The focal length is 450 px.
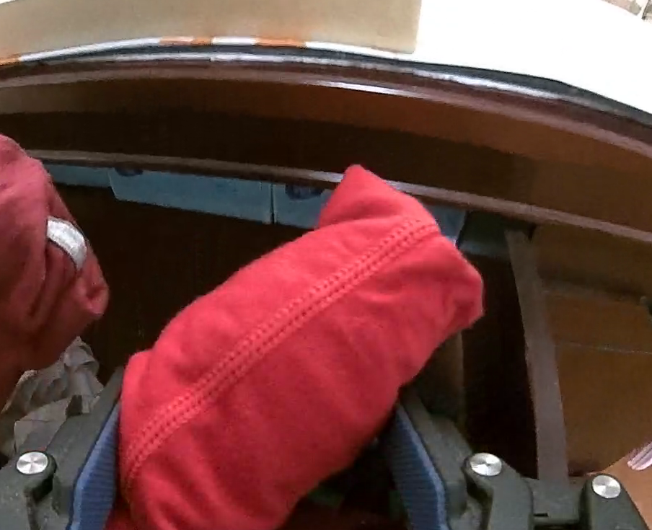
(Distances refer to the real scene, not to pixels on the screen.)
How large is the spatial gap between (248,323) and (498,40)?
147 millimetres

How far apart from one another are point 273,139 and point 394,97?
0.04 metres

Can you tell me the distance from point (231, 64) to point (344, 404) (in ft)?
0.34

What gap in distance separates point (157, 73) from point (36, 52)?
0.06m

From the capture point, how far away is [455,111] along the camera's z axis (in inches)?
4.74

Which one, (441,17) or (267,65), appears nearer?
(267,65)

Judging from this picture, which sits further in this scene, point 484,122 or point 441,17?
point 441,17

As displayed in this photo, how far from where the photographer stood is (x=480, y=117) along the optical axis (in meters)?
0.12

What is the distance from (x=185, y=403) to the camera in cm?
7.9

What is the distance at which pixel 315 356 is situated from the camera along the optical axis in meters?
0.08

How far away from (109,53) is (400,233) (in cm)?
11.7

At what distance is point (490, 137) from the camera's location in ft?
0.41

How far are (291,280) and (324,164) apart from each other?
65 mm

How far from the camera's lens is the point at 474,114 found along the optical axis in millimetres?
120

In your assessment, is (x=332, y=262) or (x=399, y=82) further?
(x=399, y=82)

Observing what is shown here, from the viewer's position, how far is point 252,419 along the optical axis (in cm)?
8.0

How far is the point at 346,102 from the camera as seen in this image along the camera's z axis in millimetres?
124

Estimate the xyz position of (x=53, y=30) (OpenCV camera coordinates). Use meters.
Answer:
(-0.099, -0.090, 0.127)

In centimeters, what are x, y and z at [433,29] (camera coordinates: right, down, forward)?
(4.5, -9.0, 15.1)

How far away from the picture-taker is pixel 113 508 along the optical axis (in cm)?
7.3

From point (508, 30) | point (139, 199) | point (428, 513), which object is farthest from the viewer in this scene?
point (139, 199)

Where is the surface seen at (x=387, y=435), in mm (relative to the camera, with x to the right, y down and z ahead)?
(15, 39, 95)

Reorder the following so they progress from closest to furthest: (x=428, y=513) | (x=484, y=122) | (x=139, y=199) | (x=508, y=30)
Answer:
(x=428, y=513) < (x=484, y=122) < (x=508, y=30) < (x=139, y=199)
